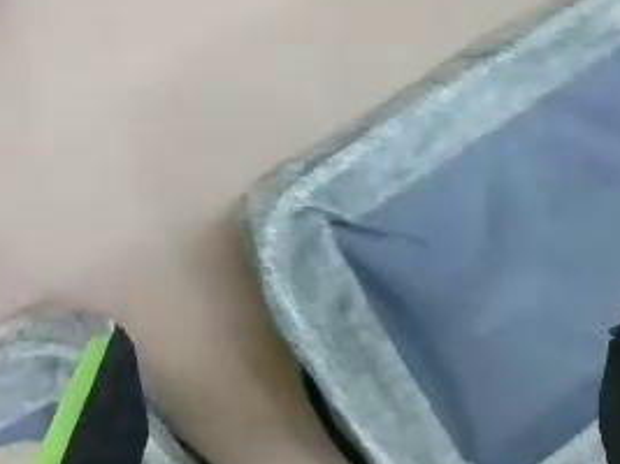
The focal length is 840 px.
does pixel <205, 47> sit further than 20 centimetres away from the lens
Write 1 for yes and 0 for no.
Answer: 1
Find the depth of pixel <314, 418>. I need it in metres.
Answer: approximately 0.389 metres
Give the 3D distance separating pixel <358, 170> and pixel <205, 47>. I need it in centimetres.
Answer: approximately 9.0 centimetres
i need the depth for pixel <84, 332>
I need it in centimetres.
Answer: approximately 33.2 centimetres
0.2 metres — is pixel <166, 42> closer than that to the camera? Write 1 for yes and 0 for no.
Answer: 0
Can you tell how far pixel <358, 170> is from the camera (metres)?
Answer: approximately 0.372 metres
